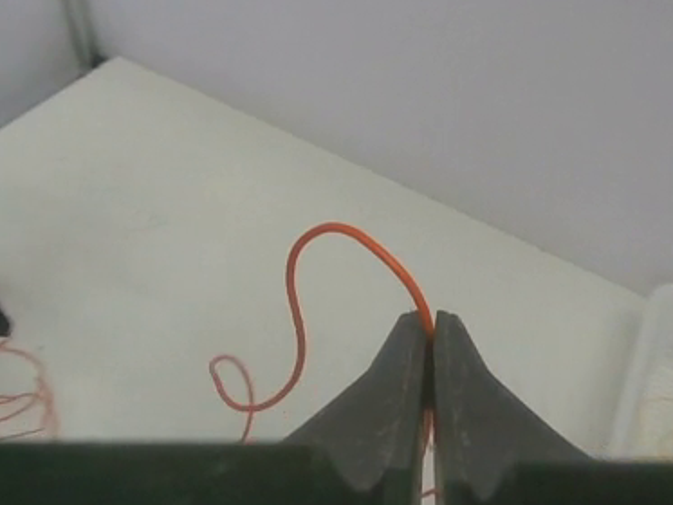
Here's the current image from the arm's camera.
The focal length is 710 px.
depth reading for pixel (626, 8): 0.629 metres
estimated 3D distance, pixel (538, 312) to pixel (626, 8): 0.357 metres
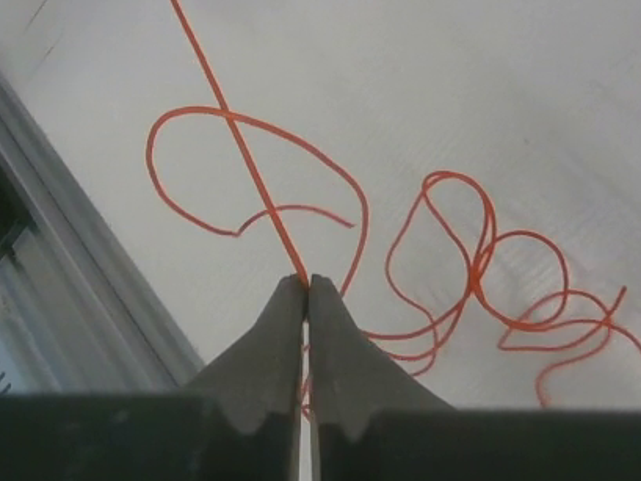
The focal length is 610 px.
depth reading for pixel (249, 315): 0.370 metres
estimated 3D distance, pixel (143, 88) to pixel (249, 315): 0.187 metres
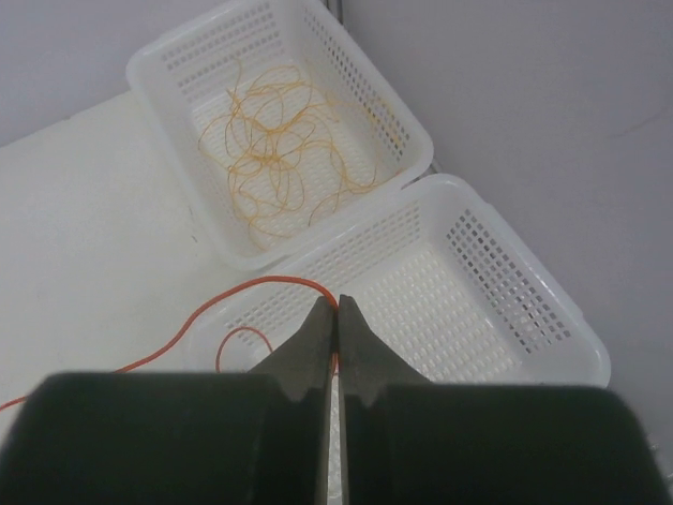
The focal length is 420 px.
depth reading for pixel (447, 13): 0.429 metres
estimated 3D distance, pixel (219, 293) to pixel (596, 297): 0.425 metres
